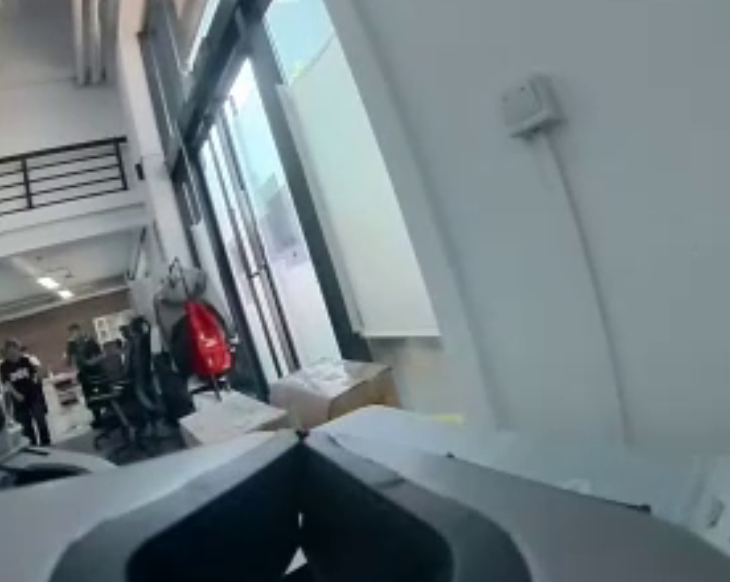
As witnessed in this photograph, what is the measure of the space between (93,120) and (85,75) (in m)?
0.647

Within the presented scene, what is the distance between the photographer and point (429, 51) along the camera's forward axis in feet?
2.390

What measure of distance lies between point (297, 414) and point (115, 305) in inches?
205.71

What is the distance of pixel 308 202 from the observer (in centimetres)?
184.6

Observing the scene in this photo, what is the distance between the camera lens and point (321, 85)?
1.563 m

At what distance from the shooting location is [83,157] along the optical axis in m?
3.979

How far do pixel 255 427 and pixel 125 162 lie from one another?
177.86 inches

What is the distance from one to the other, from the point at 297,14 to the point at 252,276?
1633 mm

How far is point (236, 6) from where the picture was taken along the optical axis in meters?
1.682

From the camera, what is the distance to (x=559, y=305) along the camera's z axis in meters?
0.698

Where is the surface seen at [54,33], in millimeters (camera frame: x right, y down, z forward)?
(-4002, -3330, 3612)

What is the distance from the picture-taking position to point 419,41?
738 millimetres

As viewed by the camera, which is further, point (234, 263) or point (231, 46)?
point (234, 263)

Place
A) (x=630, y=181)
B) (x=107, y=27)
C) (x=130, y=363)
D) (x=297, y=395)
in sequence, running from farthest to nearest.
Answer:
(x=107, y=27) > (x=130, y=363) > (x=297, y=395) > (x=630, y=181)

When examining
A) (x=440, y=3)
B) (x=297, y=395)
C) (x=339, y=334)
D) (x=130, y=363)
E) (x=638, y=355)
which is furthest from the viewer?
(x=130, y=363)

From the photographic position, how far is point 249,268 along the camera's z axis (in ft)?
8.463

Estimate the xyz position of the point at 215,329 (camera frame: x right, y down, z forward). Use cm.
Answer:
(-113.5, 31.0, 292.5)

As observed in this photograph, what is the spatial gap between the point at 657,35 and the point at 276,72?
1761 millimetres

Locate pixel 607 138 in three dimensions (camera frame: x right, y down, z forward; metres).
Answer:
(0.371, -0.219, 0.541)

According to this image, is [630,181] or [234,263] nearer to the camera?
[630,181]

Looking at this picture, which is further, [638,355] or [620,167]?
[638,355]

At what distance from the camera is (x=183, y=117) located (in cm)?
270.9

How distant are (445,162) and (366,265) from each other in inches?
36.96
